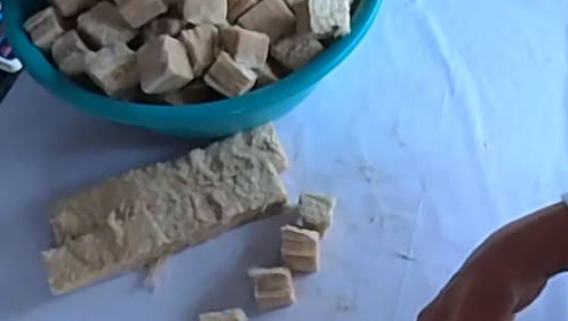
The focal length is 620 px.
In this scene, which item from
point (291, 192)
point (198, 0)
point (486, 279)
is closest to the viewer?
point (486, 279)

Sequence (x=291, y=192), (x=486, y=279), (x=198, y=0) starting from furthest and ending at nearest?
1. (x=291, y=192)
2. (x=198, y=0)
3. (x=486, y=279)

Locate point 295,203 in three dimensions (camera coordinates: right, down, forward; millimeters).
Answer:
(11, 40, 582)

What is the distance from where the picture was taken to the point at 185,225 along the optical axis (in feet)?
1.82

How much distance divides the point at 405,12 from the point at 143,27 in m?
0.31

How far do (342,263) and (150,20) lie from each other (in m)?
0.27

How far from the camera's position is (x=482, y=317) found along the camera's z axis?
0.40 m

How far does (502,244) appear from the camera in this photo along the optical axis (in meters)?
0.41

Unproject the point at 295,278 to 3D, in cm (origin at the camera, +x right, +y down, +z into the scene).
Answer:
(1.1, 10.4, 55.1)

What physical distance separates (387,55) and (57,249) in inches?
14.99

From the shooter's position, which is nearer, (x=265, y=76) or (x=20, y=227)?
(x=265, y=76)

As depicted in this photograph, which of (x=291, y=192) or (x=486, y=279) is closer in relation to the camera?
(x=486, y=279)

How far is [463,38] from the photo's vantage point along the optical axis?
0.67 metres

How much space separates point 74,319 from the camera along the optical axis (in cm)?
55.2

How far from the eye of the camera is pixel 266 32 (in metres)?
0.54

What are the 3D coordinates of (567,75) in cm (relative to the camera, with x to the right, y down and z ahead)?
(29.6, -8.9, 63.9)

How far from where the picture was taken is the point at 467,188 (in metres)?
0.58

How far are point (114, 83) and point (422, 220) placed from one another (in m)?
0.30

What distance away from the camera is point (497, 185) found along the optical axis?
58.2 centimetres

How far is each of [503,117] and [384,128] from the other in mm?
122

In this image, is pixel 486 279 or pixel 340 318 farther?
pixel 340 318

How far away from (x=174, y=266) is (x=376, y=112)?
25.1 centimetres

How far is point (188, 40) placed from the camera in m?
0.52
